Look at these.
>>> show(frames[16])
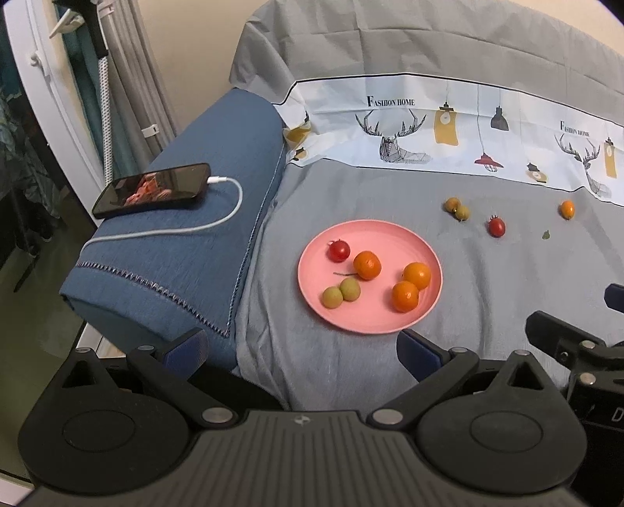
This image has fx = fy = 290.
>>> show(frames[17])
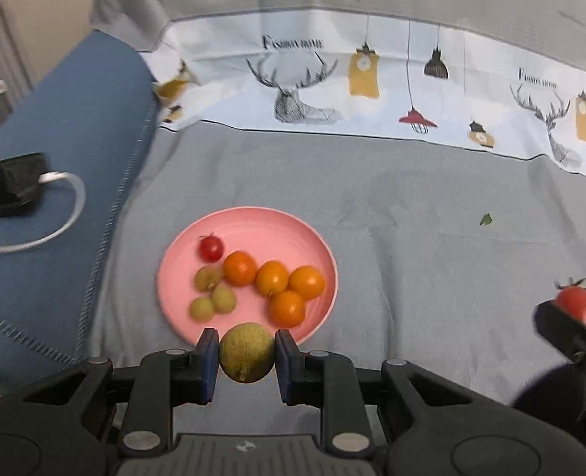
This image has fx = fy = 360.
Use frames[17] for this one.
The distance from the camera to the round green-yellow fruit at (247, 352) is 12.4 centimetres.
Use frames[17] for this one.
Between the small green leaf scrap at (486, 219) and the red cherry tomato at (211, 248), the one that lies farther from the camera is the small green leaf scrap.
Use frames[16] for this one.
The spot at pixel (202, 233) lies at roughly 31.3 centimetres from the camera.
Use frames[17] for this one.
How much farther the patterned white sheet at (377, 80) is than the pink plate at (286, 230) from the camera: 23.4 centimetres.
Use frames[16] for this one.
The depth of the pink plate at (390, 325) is 34.8 centimetres.
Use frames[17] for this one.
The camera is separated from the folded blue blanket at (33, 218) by 27.1 centimetres.
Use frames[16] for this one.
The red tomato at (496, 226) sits 42.3 centimetres from the camera.
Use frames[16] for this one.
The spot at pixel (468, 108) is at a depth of 59.4 centimetres.
